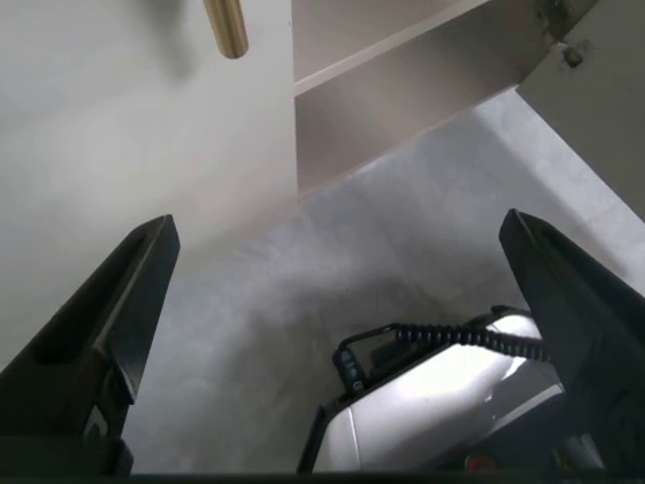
more distant: the spot at [354, 305] or the spot at [628, 128]	the spot at [354, 305]
camera-to-spot at [504, 143] distance	75.3 cm
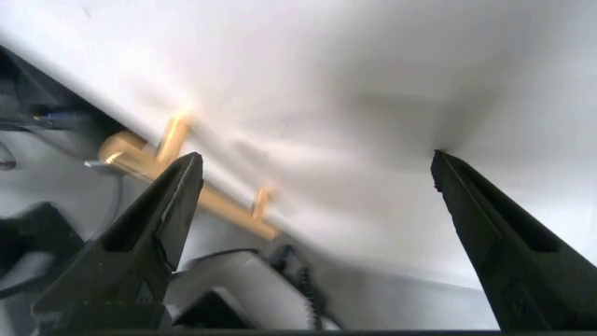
camera-to-spot at [264, 297] distance	55.3 cm
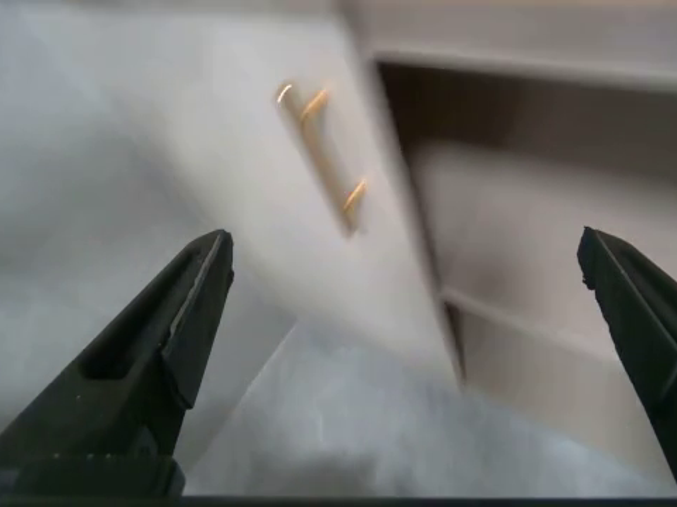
camera-to-spot at [325, 286] distance	59.9 cm
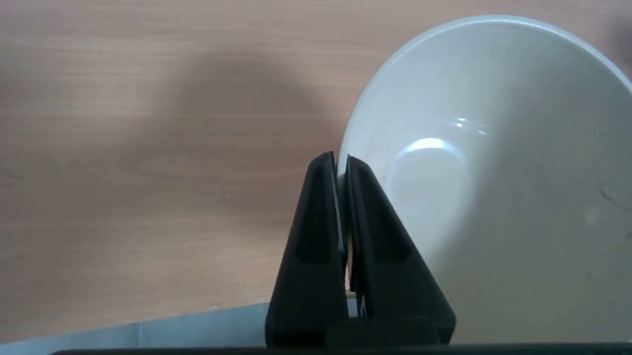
camera-to-spot at [407, 117] distance	15.7 cm
